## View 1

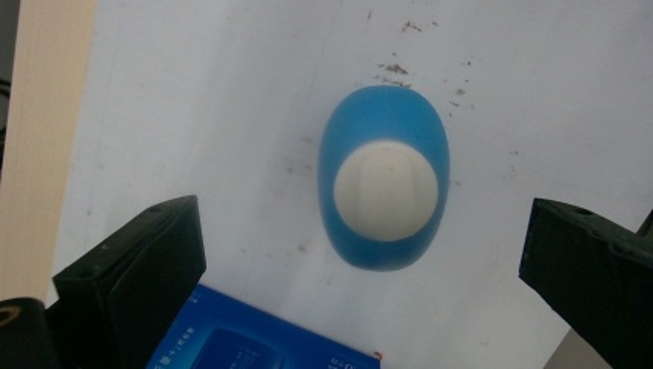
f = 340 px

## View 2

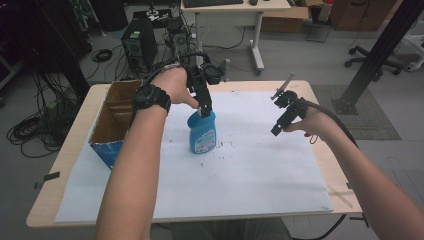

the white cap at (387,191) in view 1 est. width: 32 millimeters
